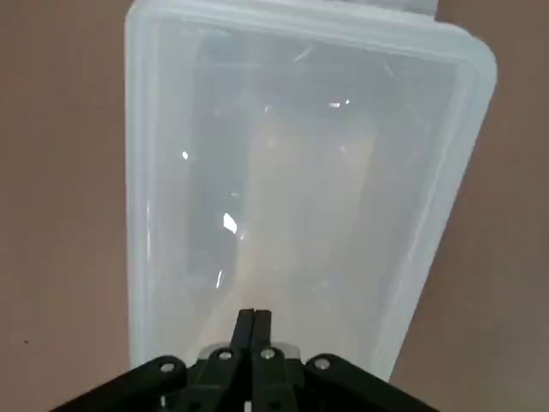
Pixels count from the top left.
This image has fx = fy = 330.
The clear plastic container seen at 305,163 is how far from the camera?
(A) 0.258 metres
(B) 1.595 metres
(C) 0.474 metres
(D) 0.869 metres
A
